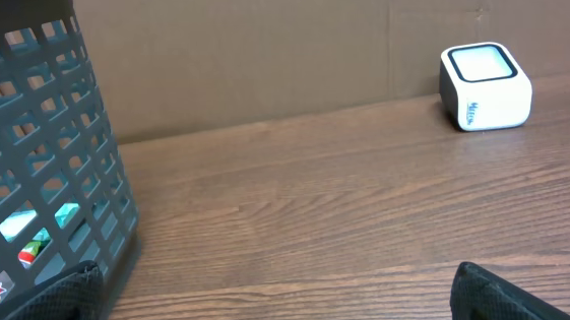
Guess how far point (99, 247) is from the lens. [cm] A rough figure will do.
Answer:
28 cm
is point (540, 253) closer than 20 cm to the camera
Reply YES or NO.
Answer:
NO
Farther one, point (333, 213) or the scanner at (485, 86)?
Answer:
The scanner at (485, 86)
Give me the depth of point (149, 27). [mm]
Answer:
563 mm
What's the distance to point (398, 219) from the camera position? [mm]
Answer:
346 mm
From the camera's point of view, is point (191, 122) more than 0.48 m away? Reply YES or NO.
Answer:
YES
